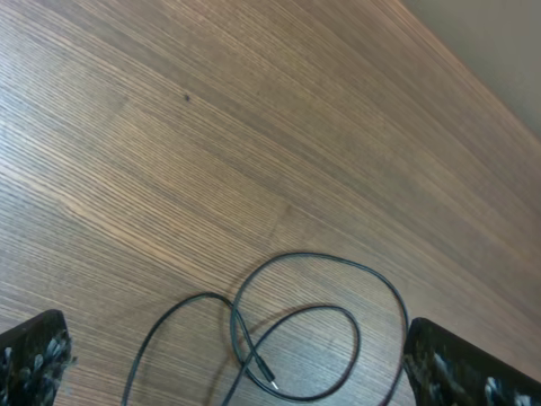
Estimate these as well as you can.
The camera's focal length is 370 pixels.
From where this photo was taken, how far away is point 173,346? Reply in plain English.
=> The distance between the lens and point 173,346 is 0.280 meters.
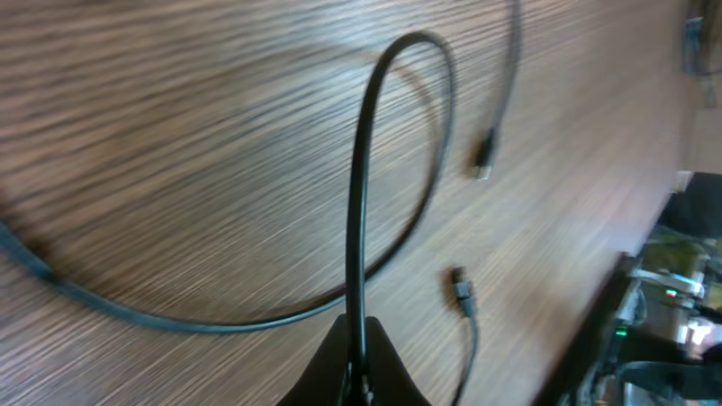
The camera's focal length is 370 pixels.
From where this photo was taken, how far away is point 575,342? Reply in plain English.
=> The distance between the lens and point 575,342 is 0.410 meters.
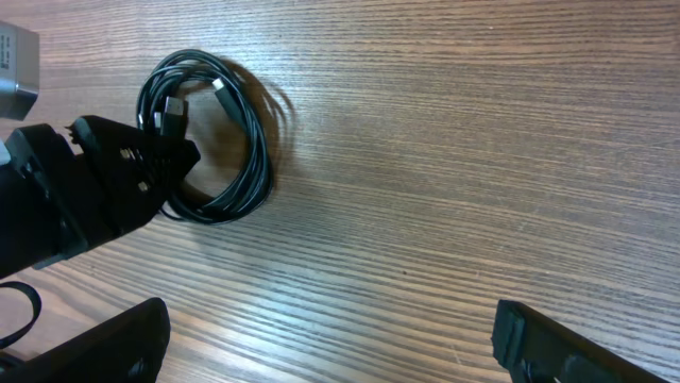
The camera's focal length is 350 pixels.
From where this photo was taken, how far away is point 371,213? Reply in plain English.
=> The distance between the lens and point 371,213 is 0.239 meters.
